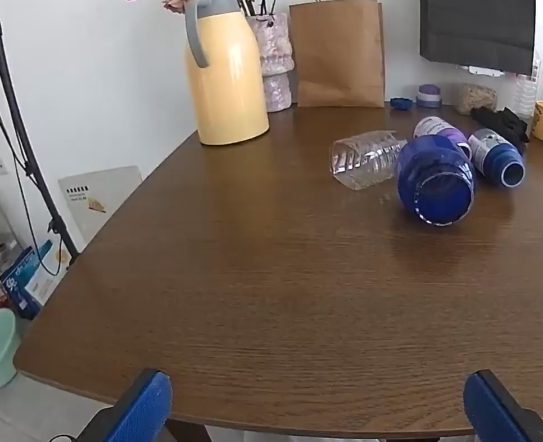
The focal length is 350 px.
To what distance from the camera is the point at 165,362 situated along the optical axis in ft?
0.820

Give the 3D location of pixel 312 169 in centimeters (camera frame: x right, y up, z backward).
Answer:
(5.8, 7.4, -49.3)

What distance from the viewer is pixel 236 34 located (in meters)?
0.541

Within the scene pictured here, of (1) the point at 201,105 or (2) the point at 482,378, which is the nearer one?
(2) the point at 482,378

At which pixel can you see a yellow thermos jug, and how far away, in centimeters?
[224,68], 55.6 centimeters

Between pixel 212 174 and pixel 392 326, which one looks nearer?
pixel 392 326

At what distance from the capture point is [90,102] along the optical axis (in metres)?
0.972

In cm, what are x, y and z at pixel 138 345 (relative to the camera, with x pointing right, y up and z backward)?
(-11.7, -10.2, -26.7)

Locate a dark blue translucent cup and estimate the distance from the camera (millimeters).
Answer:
(435, 181), 308 millimeters

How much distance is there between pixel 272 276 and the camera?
0.315 m

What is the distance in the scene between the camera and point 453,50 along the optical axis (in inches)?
23.43

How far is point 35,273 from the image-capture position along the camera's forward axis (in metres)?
1.194

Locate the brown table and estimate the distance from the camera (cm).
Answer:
[319,318], 26.6 cm

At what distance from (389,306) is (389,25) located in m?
0.709

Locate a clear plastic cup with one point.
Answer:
(364, 160)

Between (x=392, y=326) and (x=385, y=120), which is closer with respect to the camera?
(x=392, y=326)

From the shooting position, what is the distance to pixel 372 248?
1.079ft

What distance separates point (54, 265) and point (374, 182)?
4.665 feet

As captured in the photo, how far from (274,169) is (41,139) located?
108.9 cm

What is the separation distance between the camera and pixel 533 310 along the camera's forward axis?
228 millimetres

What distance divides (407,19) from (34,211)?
5.137 ft
